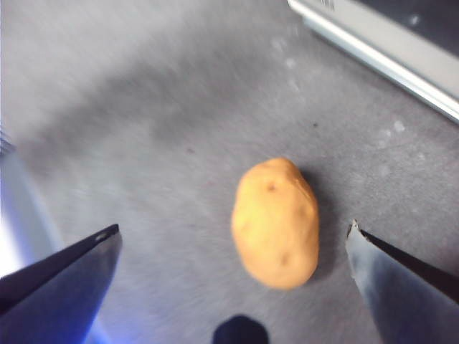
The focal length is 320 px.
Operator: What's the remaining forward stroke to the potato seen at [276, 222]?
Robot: Close to 0.070 m.
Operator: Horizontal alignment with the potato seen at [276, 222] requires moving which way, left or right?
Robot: Going by the photo, right.
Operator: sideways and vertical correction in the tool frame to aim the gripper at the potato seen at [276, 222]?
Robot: It's 0.027 m right and 0.036 m down.
